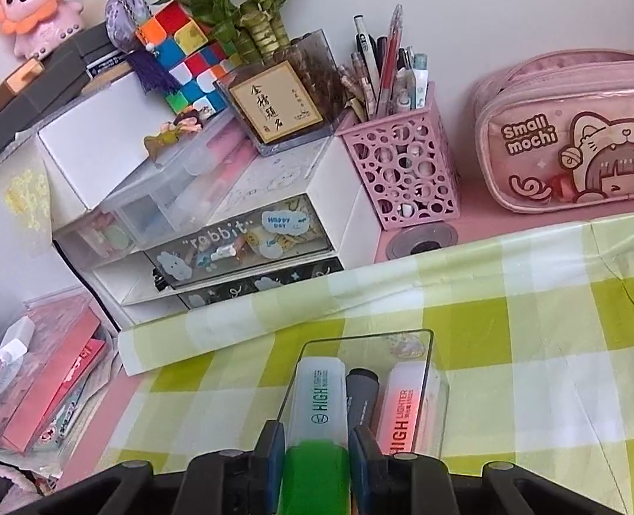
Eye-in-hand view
Q: Which is farther away in this picture, the spot at x=102, y=491 or the spot at x=329, y=9?
A: The spot at x=329, y=9
Q: What's the z-distance of the spot at x=211, y=228 from the camera? Spell it out.
A: Thirty centimetres
Q: Let me know the depth of the spot at x=466, y=351. Spell it out.
A: Twenty-four centimetres
Q: What distance separates the spot at x=288, y=84 from the camera? Spell it out.
A: Thirty-one centimetres
Q: The spot at x=136, y=428 is how far from the camera? Spell it out.
A: Thirty centimetres
Q: Checking: how far is the spot at x=444, y=294 from my camera right now? Spell it out.
A: Twenty-eight centimetres
